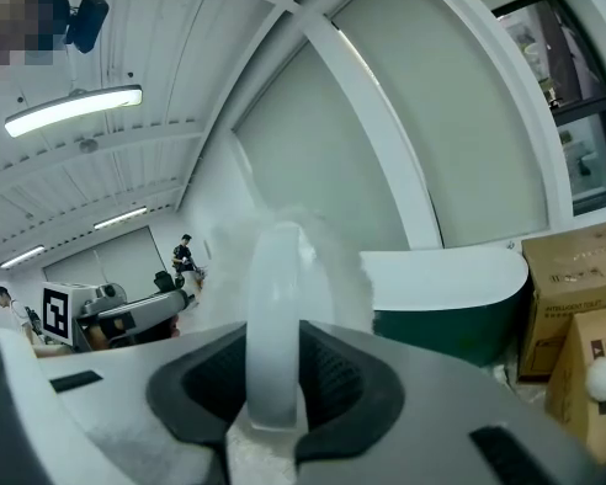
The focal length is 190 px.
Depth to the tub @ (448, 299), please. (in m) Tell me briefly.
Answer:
From where the picture was taken, the tub @ (448, 299) is about 1.13m away.
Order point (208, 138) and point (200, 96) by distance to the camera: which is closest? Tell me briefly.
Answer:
Between point (208, 138) and point (200, 96), the lens is nearest to point (200, 96).
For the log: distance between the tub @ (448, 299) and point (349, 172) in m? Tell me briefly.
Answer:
The Euclidean distance from the tub @ (448, 299) to point (349, 172) measures 1.21m.
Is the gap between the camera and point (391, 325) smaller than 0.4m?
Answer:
nope
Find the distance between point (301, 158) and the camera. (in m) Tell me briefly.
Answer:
The distance between the lens and point (301, 158) is 1.69m.
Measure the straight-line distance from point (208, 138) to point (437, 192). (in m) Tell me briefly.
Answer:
The Euclidean distance from point (208, 138) to point (437, 192) measures 2.85m.
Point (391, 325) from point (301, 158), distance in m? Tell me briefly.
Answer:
Point (391, 325) and point (301, 158) are 1.54m apart.
